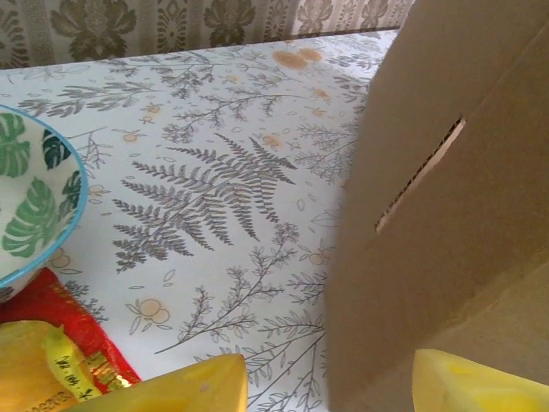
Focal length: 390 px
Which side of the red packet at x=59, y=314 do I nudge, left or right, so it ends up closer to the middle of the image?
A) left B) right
A
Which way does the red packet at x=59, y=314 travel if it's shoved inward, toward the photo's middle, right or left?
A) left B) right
B
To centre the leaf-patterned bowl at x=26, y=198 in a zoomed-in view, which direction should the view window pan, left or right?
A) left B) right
A
